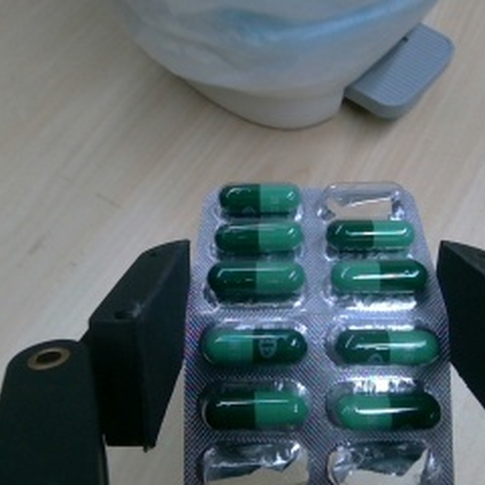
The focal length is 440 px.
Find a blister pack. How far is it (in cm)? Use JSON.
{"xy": [318, 344], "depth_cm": 8.4}
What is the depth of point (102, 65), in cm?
29.9
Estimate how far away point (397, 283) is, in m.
0.086
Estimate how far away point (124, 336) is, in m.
0.066
